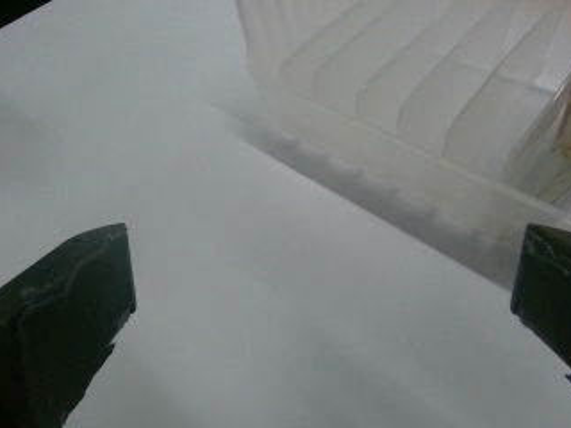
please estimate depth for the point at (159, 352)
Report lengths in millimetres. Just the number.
200
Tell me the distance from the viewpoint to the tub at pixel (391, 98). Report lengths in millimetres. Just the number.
213
